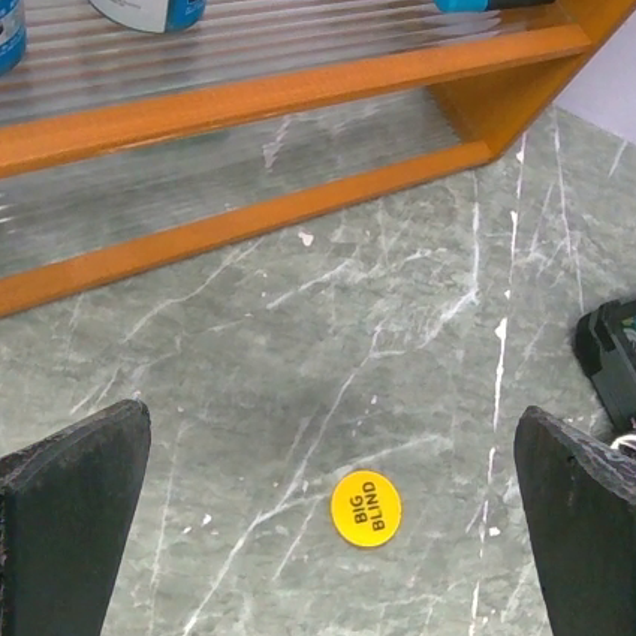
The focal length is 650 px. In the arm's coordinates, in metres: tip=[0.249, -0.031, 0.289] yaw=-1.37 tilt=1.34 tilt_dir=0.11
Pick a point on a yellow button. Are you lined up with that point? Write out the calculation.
Yellow button: at (362, 502)
Spot straight below the gripper: (168, 548)
Error right in the picture ≈ 0.122 m
Error up in the picture ≈ 0.036 m
Picture right, in the arm's axes = (cos(yaw), sin(yaw)) = (cos(-1.37), sin(-1.37)) = (0.199, -0.980)
Picture up, in the arm's axes = (-sin(yaw), cos(yaw)) = (0.980, 0.199)
Move = error right · picture right + error up · picture up = 0.122 · (0.199, -0.980) + 0.036 · (0.980, 0.199) = (0.060, -0.112) m
Target = tip + move = (0.249, -0.031) + (0.060, -0.112) = (0.309, -0.143) m
Length of the move = √(0.060² + (-0.112)²) = 0.127 m
Lined up (within 0.02 m)? 0.127 ≥ 0.02, so no
